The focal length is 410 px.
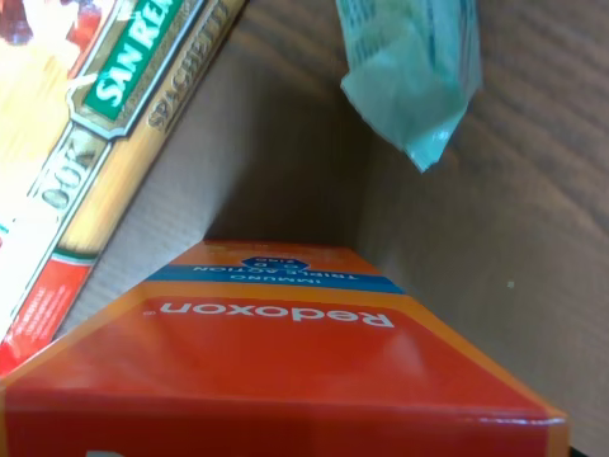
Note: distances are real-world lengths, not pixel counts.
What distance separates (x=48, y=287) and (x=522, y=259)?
8.23 inches

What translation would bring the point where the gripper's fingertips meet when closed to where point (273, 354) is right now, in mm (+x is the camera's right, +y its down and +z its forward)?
(4, -15, -33)

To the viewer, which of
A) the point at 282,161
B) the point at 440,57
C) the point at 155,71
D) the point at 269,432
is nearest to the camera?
the point at 269,432

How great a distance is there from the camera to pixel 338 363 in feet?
0.200

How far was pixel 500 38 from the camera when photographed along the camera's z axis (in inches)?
7.27

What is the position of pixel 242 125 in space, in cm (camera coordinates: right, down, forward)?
(-2.8, -4.6, 18.3)

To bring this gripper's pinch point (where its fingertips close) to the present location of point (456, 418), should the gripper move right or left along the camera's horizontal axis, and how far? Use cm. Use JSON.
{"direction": "right", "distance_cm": 2.7}

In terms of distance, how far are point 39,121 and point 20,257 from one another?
5.4 centimetres

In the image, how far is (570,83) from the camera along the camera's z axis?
0.189m

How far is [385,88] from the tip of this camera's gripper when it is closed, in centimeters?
8.7

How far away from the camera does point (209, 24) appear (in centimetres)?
15.7

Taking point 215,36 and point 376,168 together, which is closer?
point 215,36

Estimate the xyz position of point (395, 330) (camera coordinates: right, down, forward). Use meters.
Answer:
(0.017, 0.019, 0.080)

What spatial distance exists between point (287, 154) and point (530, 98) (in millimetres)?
110

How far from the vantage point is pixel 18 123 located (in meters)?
0.145

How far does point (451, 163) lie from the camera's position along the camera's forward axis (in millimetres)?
190

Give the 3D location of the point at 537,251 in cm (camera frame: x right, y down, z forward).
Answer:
(10.7, 1.1, 19.7)

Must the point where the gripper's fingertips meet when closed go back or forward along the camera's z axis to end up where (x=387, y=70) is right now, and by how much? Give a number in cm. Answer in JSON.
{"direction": "forward", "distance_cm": 2.8}

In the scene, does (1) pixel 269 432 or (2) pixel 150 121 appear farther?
(2) pixel 150 121

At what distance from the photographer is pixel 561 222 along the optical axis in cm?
19.6

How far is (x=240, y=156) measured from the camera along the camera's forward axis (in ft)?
0.604

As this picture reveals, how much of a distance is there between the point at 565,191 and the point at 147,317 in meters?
0.193

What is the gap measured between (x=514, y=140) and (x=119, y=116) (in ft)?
0.551

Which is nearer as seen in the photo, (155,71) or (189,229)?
(155,71)

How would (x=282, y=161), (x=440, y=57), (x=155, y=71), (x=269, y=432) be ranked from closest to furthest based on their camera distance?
(x=269, y=432), (x=440, y=57), (x=155, y=71), (x=282, y=161)

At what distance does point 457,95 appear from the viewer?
13.7cm

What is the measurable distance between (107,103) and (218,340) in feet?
0.395
